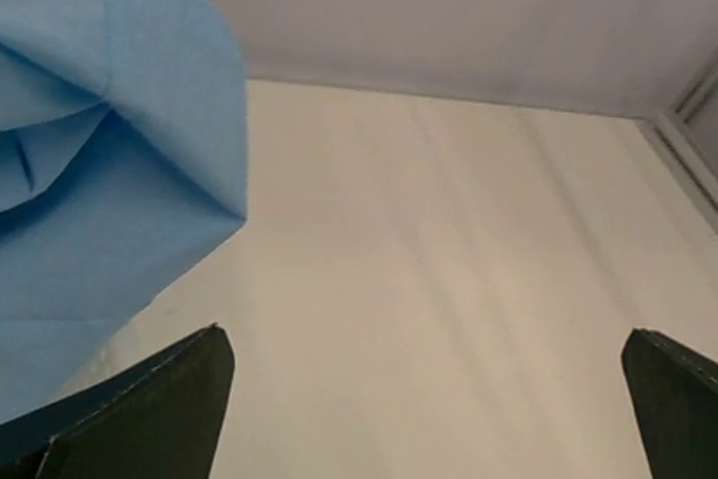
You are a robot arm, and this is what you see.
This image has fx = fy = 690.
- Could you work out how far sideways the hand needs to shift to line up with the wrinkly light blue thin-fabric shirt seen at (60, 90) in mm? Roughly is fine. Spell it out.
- One hundred twenty-eight millimetres to the left
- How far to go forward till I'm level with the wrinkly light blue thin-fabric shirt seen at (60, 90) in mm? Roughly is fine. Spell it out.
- One hundred twelve millimetres
